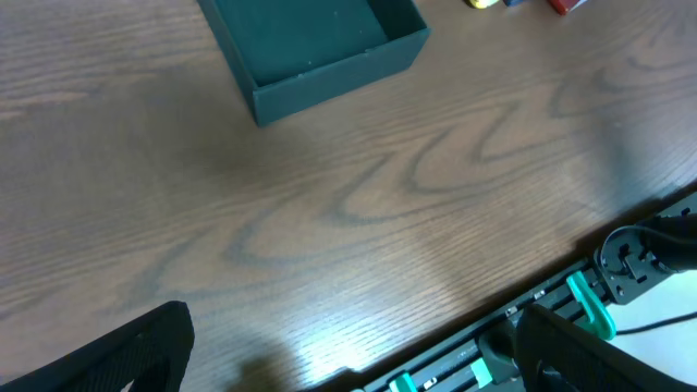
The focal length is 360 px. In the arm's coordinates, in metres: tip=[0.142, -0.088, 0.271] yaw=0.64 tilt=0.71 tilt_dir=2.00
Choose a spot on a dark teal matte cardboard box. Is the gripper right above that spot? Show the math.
Dark teal matte cardboard box: pixel (308, 48)
Going straight down, the gripper lands at: (298, 291)
Offset right in the image ≈ -0.002 m
Offset up in the image ≈ 0.284 m
Image right, in the arm's axes = (cos(yaw), sin(yaw)) = (cos(0.64), sin(0.64)) = (0.802, 0.597)
Image up, in the arm's axes = (-sin(yaw), cos(yaw)) = (-0.597, 0.802)
Move = offset right * image right + offset up * image up = -0.002 * (0.802, 0.597) + 0.284 * (-0.597, 0.802) = (-0.171, 0.227) m
Goal = tip + move = (0.142, -0.088) + (-0.171, 0.227) = (-0.029, 0.139) m
Length of the move = sqrt((-0.171)^2 + 0.227^2) = 0.284 m
Lined up (within 0.02 m)? 0.284 >= 0.02, so no
